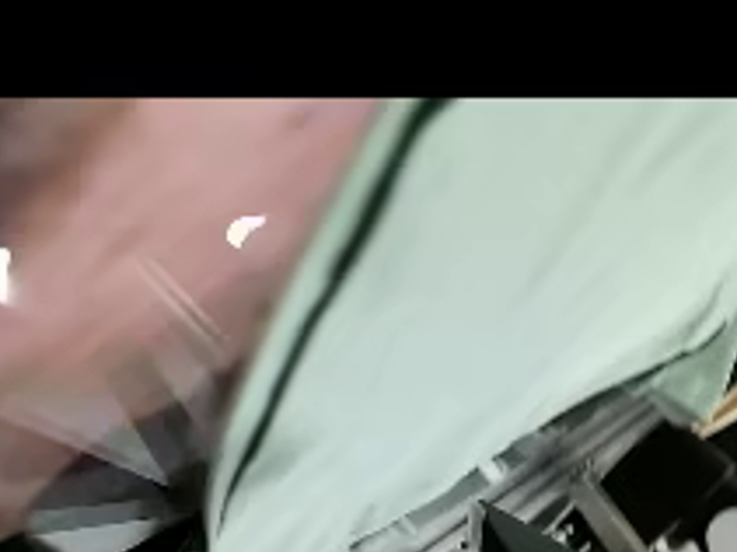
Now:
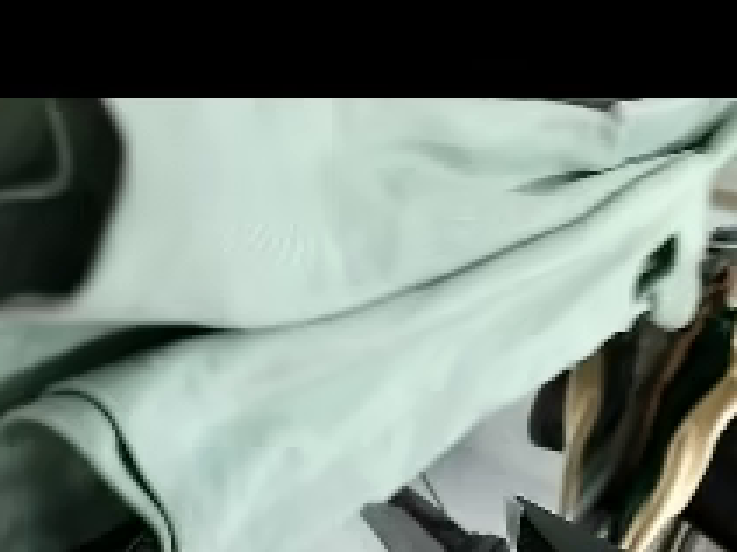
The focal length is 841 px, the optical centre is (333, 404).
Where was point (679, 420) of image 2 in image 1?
out of view
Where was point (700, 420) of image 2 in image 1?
out of view
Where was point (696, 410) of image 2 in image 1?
out of view
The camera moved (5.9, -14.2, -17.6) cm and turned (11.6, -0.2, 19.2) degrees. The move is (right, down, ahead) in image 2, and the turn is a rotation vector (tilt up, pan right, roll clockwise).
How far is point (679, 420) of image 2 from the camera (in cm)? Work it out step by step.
Same point in image 1: out of view, so can't triangulate
Depth by eye: about 91.9 cm
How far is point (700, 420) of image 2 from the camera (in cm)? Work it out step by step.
Same point in image 1: out of view, so can't triangulate
Depth by eye: about 89.5 cm
